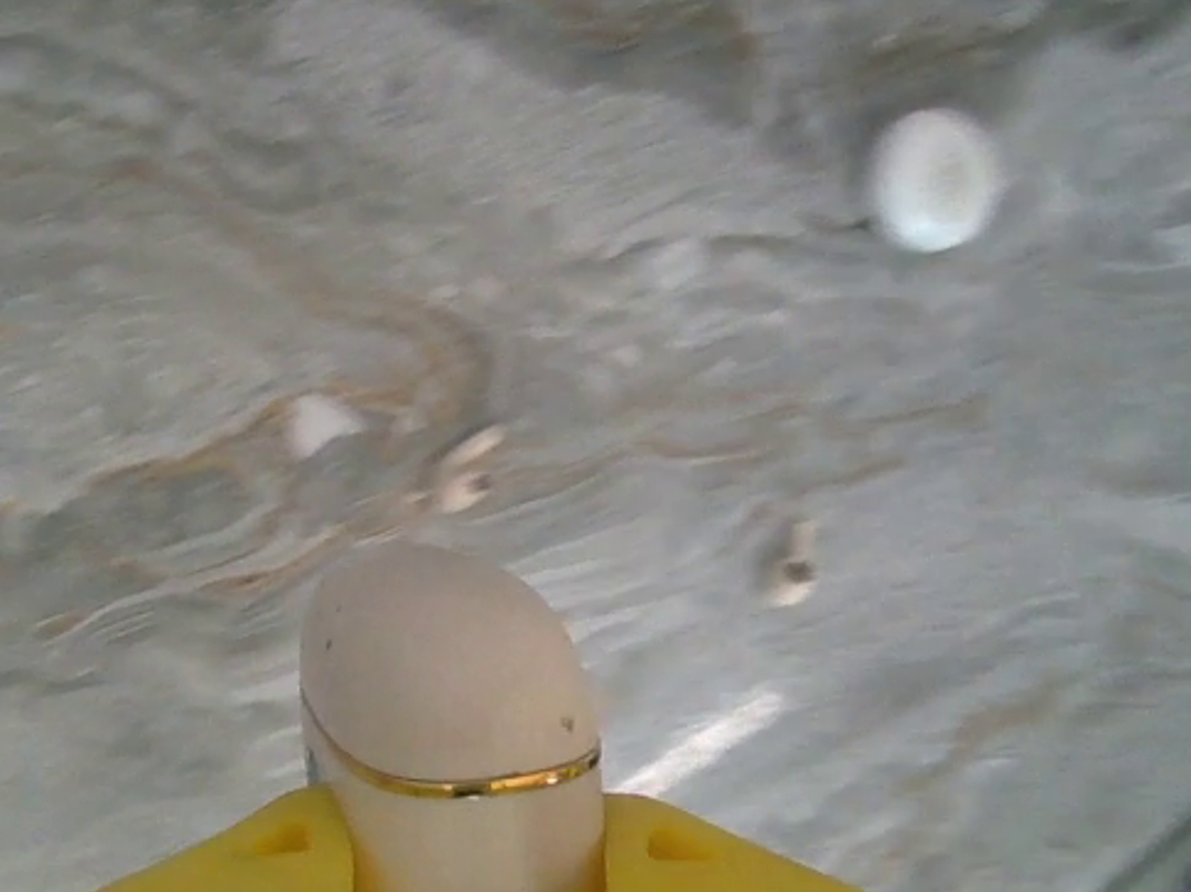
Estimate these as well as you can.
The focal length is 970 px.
### Measure the width of the white disc from the image.
Around 2.0 inches, I'd say.

### What's farther from the viewpoint: the charging case or the table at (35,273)?
My answer is the table.

### the depth at the white disc?
I'd estimate 13.1 inches.

